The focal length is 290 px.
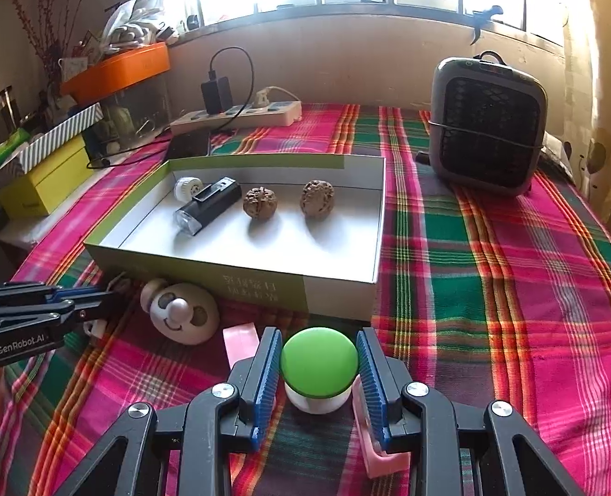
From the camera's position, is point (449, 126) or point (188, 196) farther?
point (188, 196)

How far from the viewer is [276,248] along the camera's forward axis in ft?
0.710

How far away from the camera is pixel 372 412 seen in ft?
0.259

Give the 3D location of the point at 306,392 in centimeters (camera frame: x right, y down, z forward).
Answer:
(0.0, 5.5, 10.0)

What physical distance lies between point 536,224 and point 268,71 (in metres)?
0.568

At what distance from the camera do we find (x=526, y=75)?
0.547 ft

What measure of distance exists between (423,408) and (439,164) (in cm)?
25.4

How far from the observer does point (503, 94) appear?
0.595ft

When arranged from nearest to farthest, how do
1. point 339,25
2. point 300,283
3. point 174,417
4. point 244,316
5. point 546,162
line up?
point 174,417 < point 300,283 < point 244,316 < point 546,162 < point 339,25

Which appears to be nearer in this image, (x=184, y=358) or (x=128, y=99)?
(x=184, y=358)

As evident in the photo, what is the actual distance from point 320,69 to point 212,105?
22.9cm

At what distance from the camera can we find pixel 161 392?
0.137 metres

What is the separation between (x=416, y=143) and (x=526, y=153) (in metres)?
0.172

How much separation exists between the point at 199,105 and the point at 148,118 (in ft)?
0.421

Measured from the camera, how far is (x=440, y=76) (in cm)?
21.0

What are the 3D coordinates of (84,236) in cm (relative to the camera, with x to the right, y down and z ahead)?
(-27.3, -1.9, 27.5)

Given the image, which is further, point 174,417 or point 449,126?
point 449,126

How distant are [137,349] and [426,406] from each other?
17.6cm

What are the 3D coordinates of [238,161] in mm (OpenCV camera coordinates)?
(-68, -89, 278)

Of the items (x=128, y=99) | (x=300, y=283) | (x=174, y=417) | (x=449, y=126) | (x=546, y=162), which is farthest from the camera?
(x=128, y=99)

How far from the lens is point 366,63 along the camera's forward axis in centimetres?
47.4

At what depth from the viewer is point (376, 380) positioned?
8.1 cm

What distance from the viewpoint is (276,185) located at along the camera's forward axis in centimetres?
28.3
